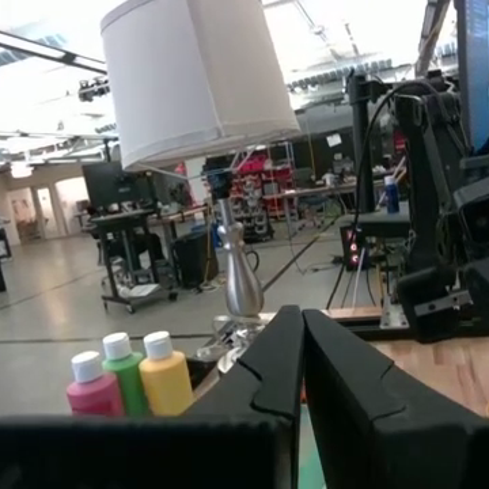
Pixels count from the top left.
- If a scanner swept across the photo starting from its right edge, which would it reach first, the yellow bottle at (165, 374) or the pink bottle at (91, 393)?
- The yellow bottle
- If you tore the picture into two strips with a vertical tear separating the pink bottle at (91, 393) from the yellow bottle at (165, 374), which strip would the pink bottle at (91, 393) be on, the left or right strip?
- Left
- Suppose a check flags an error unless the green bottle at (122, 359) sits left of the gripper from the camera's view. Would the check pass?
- Yes
